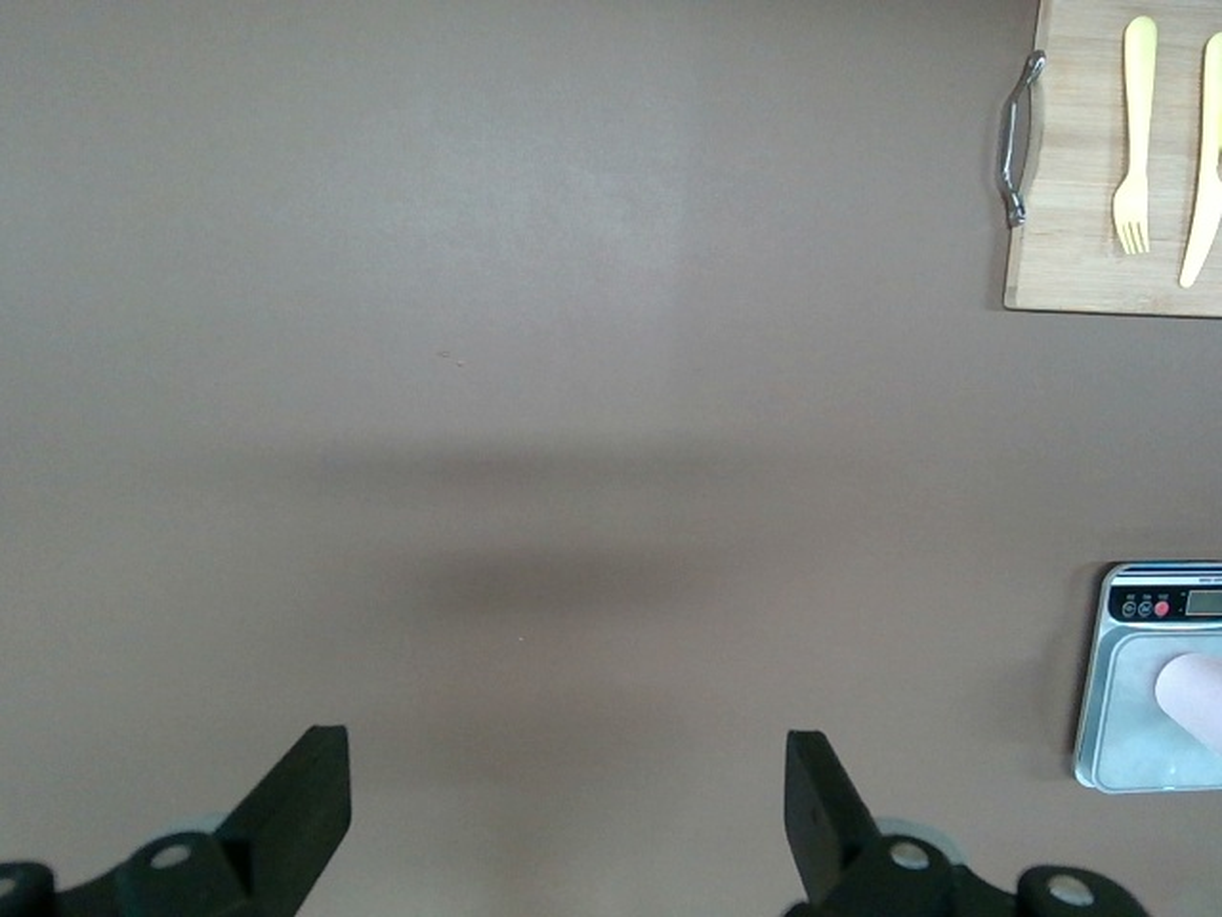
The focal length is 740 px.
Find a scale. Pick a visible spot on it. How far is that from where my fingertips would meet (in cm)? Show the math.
Where the fingertips would meet: at (570, 746), depth ≈ 16.4 cm
Scale: at (1152, 705), depth ≈ 60.6 cm
Forward = object depth - fingertip depth = 60.6 - 16.4 = 44.2 cm
Right of the fingertips ≈ 45.3 cm
Down from the fingertips ≈ 13.5 cm
Distance = √(forward² + right² + down²) = √(44.2² + 45.3² + 13.5²) = 64.7 cm
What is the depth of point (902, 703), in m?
0.618
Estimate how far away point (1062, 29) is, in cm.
52.0
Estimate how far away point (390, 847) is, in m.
0.597
